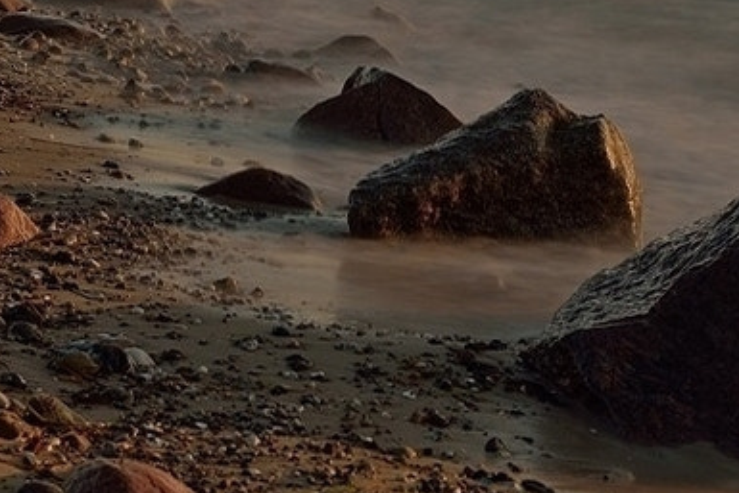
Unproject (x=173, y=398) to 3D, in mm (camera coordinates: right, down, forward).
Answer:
(-509, 394, 4622)

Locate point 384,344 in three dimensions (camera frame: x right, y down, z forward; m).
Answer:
(0.05, 0.30, 5.45)

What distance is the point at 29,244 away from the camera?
5787mm

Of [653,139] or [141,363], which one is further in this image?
[653,139]

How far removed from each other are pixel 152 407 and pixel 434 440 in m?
0.75

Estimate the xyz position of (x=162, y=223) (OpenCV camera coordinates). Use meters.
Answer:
(-0.75, -0.08, 6.44)

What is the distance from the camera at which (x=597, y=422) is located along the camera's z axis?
5018 mm

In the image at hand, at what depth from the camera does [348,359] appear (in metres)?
5.23

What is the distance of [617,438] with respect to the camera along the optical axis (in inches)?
195

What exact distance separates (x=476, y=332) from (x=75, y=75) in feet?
13.9

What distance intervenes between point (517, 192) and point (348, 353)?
1.78 m

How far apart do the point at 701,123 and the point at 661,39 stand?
3.58 meters

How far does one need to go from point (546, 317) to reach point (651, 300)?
31.9 inches

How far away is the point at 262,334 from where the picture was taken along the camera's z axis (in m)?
5.29

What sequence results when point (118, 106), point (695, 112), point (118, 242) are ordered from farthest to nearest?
point (695, 112), point (118, 106), point (118, 242)

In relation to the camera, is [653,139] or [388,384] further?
[653,139]

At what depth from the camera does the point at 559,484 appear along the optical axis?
4.56 meters

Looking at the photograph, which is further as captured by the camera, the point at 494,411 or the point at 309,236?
the point at 309,236

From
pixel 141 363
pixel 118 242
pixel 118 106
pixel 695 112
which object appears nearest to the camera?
pixel 141 363

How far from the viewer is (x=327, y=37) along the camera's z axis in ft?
43.1

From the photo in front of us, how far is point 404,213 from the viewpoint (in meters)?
6.72

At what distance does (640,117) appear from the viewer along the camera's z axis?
10.4 metres

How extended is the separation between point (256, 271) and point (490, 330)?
850 mm
